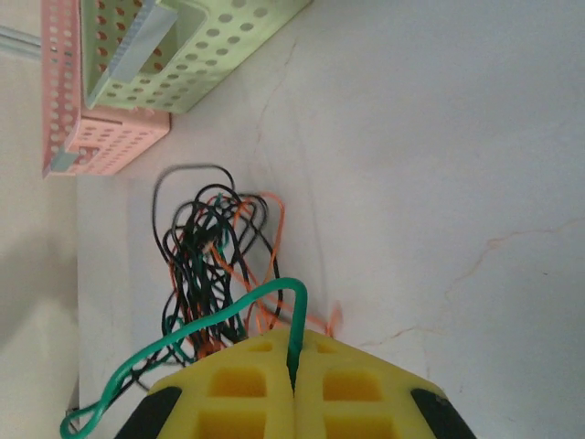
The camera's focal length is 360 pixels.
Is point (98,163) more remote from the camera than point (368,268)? Yes
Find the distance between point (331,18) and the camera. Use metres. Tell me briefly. Along the camera's viewing axis, point (331,18) is 0.201 m out.
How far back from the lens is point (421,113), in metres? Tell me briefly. The photo places point (421,113) at a depth of 0.159 m.
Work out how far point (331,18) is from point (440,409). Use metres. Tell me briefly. distance from point (331,18) to point (440,409) is roughly 0.202 m
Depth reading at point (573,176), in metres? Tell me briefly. Point (573,176) lies at roughly 0.119 m from the camera.
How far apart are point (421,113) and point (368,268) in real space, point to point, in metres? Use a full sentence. The segment joining point (421,113) and point (368,268) has a length of 0.077 m.
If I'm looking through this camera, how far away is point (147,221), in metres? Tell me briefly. From the lens, point (147,221) is about 0.398 m away.
